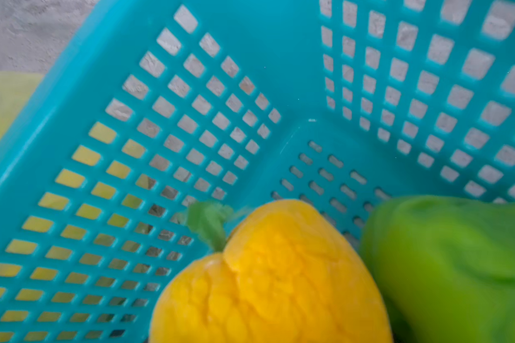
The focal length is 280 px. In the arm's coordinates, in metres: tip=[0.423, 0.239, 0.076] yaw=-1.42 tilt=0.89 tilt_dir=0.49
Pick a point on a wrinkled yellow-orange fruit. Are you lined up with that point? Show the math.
Wrinkled yellow-orange fruit: at (271, 339)
Going straight down, the gripper lands at: (265, 321)
Error right in the picture ≈ 0.018 m
Error up in the picture ≈ 0.002 m
Picture right, in the arm's axes = (cos(yaw), sin(yaw)) = (cos(-1.42), sin(-1.42)) = (0.150, -0.989)
Picture up, in the arm's axes = (-sin(yaw), cos(yaw)) = (0.989, 0.150)
Move = error right × picture right + error up × picture up = 0.018 × (0.150, -0.989) + 0.002 × (0.989, 0.150) = (0.005, -0.018) m
New position = tip + move = (0.423, 0.239) + (0.005, -0.018) = (0.428, 0.221) m
Length of the move = √(0.005² + (-0.018)²) = 0.019 m
Lined up (within 0.02 m)? 0.019 < 0.02, so yes
